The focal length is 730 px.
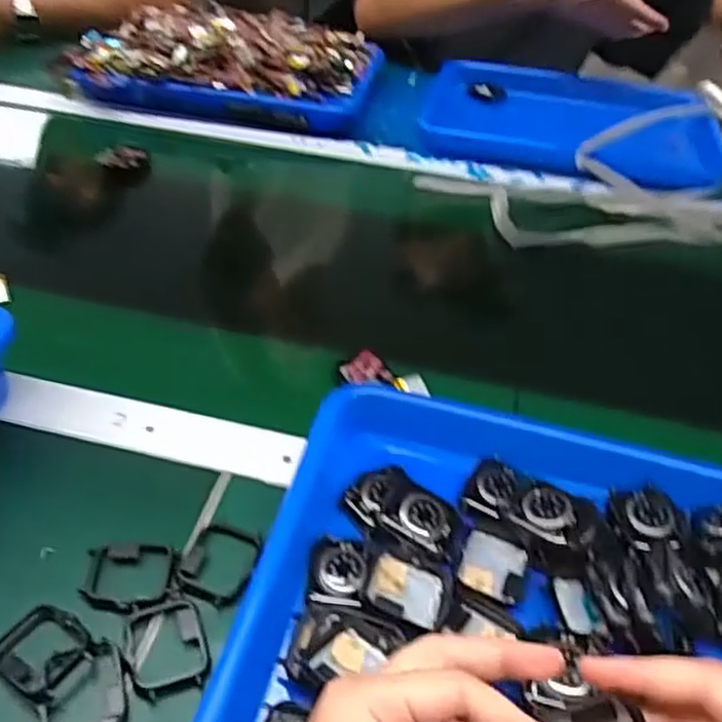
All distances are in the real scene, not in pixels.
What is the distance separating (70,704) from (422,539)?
18.3 centimetres

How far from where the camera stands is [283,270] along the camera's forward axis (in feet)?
5.434

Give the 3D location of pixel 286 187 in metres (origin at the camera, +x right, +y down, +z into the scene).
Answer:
(-0.156, -0.360, 1.507)

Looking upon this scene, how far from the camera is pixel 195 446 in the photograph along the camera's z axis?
0.452 m

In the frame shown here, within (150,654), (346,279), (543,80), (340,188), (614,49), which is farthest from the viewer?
(346,279)

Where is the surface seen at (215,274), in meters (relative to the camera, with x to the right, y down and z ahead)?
(-0.277, -0.163, 1.372)

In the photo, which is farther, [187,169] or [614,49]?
[187,169]

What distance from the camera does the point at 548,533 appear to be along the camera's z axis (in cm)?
37.3

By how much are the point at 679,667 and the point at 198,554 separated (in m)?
0.239

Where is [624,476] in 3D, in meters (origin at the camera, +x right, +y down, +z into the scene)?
(0.151, 0.066, 0.419)

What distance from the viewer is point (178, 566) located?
37.9 centimetres

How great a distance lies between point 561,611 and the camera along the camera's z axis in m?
0.356

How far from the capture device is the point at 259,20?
35.55 inches

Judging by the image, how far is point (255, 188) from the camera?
1480 millimetres

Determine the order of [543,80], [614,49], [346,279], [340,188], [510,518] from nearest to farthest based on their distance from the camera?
[510,518]
[543,80]
[614,49]
[340,188]
[346,279]

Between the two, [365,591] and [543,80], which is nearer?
[365,591]

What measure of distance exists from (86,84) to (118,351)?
1.007 feet

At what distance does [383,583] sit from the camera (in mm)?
360

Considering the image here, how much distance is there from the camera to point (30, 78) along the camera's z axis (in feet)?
3.175

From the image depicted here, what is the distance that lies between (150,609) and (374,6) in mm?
820

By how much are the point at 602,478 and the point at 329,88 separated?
24.67 inches

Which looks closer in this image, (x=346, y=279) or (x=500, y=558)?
(x=500, y=558)

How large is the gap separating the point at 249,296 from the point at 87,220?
380 mm
